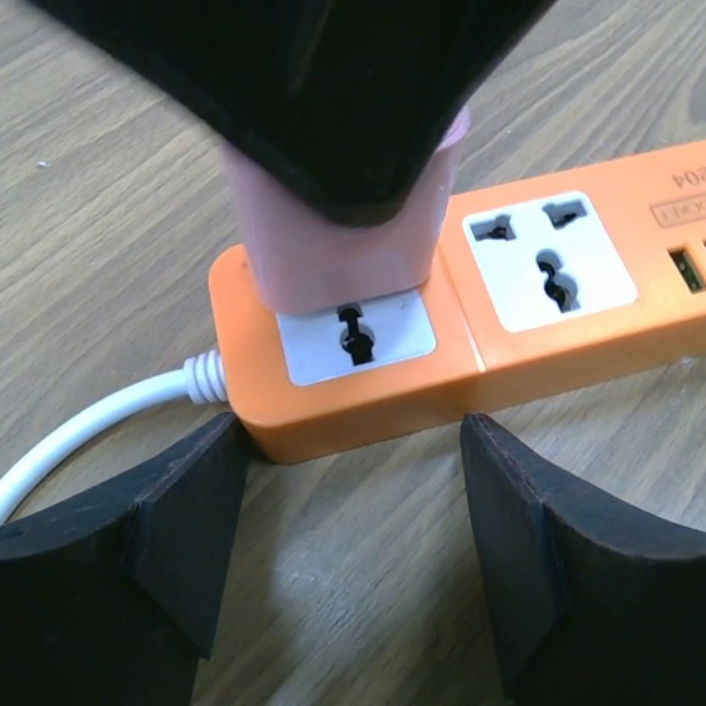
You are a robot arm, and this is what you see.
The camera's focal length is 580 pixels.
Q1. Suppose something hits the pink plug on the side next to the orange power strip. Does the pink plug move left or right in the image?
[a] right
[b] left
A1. b

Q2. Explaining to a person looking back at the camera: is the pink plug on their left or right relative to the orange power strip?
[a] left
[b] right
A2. b

